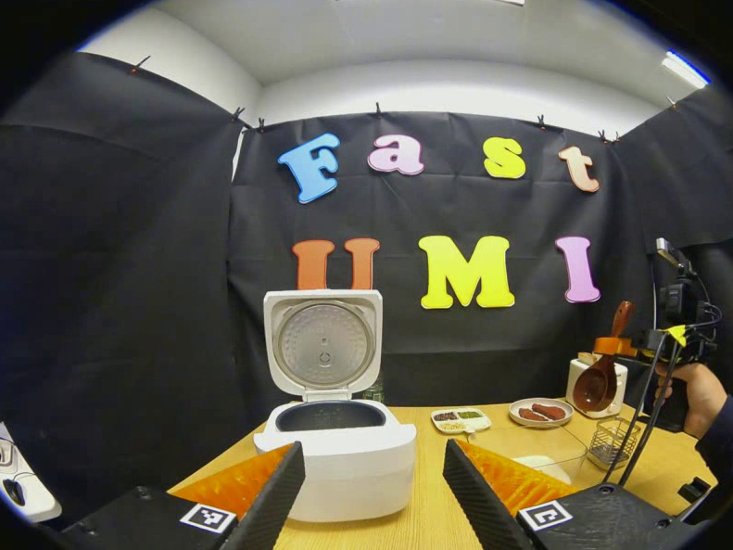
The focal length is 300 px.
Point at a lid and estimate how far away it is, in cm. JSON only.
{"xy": [323, 323], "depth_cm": 54.0}
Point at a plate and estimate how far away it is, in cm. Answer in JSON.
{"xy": [546, 402], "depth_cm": 76.9}
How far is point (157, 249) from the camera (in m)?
0.679
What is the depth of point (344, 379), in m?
0.582
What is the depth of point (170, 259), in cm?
72.7
